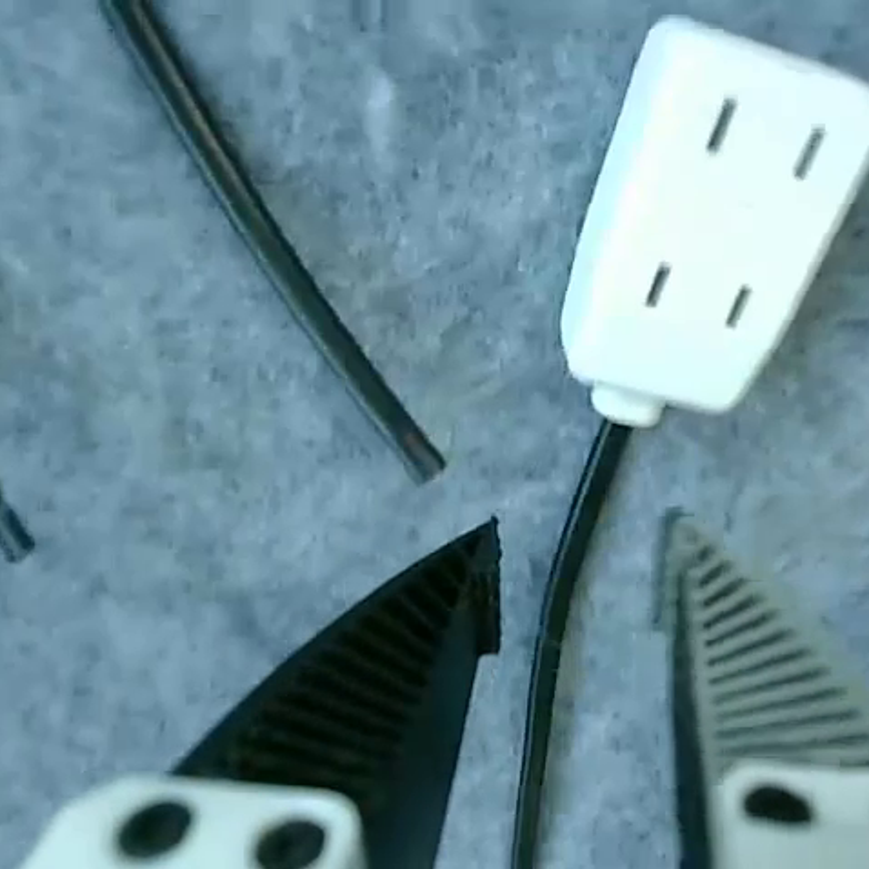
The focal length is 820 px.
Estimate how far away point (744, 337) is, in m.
0.110
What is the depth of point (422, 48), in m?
0.108
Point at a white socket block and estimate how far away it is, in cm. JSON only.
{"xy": [722, 219], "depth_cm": 10.1}
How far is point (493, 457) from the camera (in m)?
0.139
